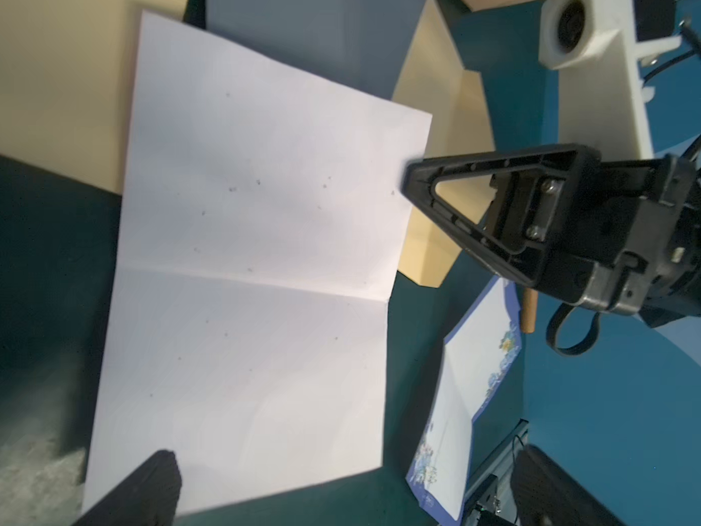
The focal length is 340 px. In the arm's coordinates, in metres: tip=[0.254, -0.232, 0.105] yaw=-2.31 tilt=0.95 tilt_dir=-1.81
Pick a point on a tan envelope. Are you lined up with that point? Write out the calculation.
Tan envelope: at (13, 53)
Spot straight below the gripper: (190, 369)
Gap right in the image ≈ -0.052 m
Gap up in the image ≈ 0.109 m
Image right, in the arm's axes = (cos(yaw), sin(yaw)) = (cos(-2.31), sin(-2.31)) = (-0.674, -0.739)
Image up, in the arm's axes = (-sin(yaw), cos(yaw)) = (0.739, -0.674)
Move = gap right × image right + gap up × image up = -0.052 × (-0.674, -0.739) + 0.109 × (0.739, -0.674) = (0.116, -0.035) m
New position = tip + move = (0.254, -0.232) + (0.116, -0.035) = (0.370, -0.267) m
Length of the move = √(0.116² + (-0.035)²) = 0.121 m
Lined up (within 0.02 m)? 0.121 ≥ 0.02, so no
